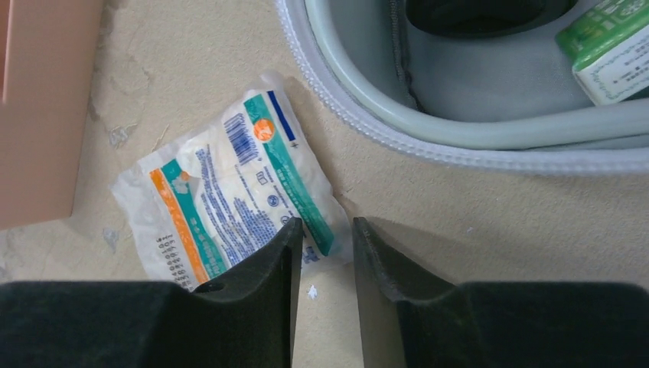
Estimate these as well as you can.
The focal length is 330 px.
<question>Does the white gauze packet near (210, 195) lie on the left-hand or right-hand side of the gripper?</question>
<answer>Left</answer>
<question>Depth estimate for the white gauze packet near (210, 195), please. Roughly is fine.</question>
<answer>7 inches</answer>
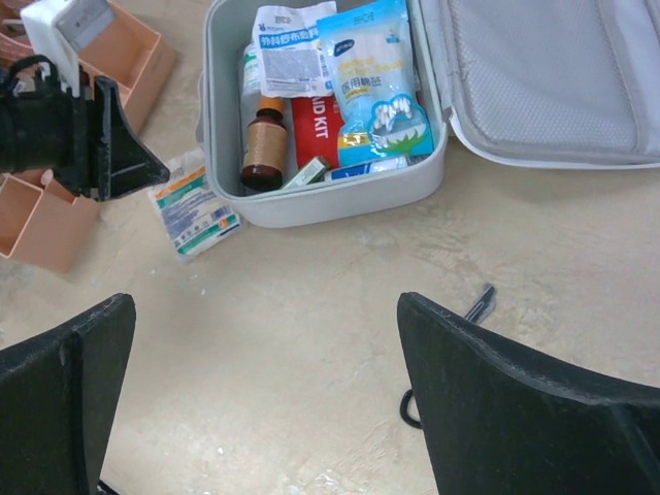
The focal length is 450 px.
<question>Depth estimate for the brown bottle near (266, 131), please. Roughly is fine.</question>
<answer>18 inches</answer>
